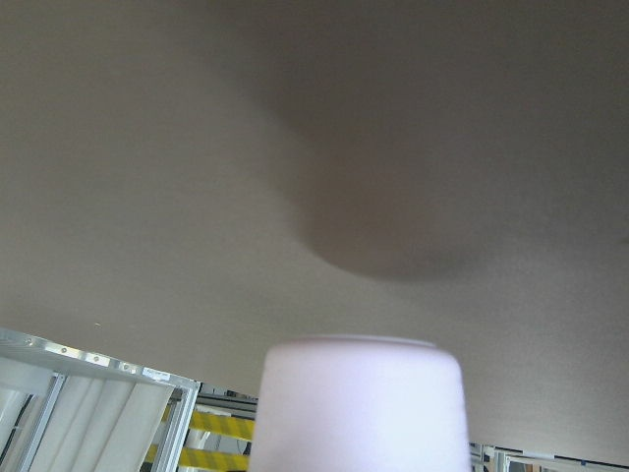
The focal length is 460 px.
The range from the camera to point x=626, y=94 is 6.5cm.
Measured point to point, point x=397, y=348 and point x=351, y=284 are 4.0cm apart.
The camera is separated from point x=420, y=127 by 8.0cm.
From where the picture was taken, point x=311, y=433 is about 11.3cm away.
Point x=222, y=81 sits 7.8cm from the camera.
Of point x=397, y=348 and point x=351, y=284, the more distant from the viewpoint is point x=351, y=284.
